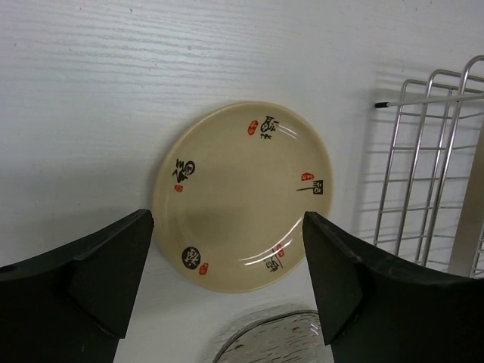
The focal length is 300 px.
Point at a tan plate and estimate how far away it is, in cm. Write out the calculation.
Pixel: (239, 181)
Endpoints: (193, 281), (289, 109)
Apparent size = √((289 - 193)² + (281 - 109)²) = 197 px
True size ≈ 14.8 cm
Depth = focal length · true size / apparent size = 300 · 14.8 / 197 = 22.5 cm
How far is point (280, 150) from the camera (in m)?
0.24
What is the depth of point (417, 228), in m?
0.34
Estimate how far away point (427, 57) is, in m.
0.29
